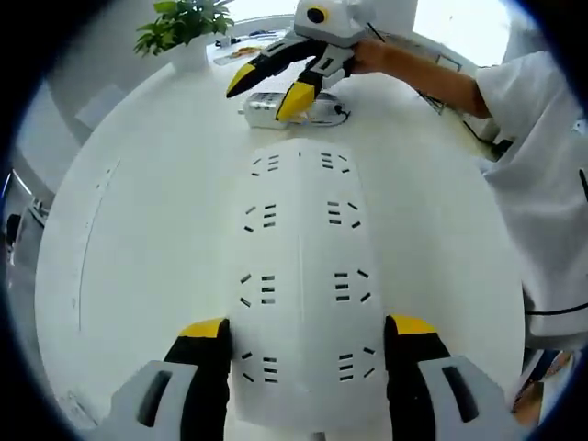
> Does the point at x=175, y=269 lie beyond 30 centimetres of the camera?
no
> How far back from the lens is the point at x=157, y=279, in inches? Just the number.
5.2
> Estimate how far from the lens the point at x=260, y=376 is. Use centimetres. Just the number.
8.0
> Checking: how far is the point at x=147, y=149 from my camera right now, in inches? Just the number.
8.4
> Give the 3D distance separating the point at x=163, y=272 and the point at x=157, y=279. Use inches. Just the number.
0.4
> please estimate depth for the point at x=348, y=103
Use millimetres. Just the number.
233
